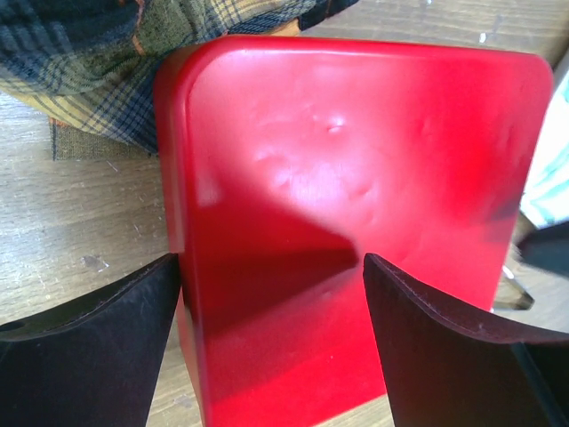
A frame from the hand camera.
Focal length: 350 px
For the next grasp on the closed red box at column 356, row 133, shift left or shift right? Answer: For the closed red box, it's right.
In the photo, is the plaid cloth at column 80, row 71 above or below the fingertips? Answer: In the photo, the plaid cloth at column 80, row 71 is above the fingertips.
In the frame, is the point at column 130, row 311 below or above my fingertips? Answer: In the frame, the point at column 130, row 311 is below the fingertips.
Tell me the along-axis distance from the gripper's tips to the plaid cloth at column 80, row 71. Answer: 2.6 centimeters from the fingertips.
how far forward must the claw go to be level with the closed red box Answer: Roughly 2.1 centimeters ahead of the tips.
